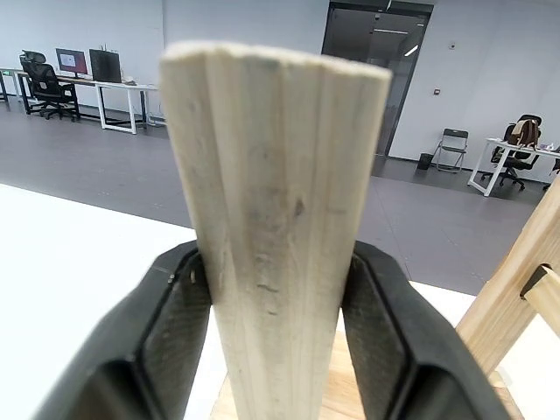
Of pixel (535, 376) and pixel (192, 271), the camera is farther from pixel (535, 376).
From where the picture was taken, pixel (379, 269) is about 3 inches away.
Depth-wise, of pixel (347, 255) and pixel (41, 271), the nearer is pixel (347, 255).
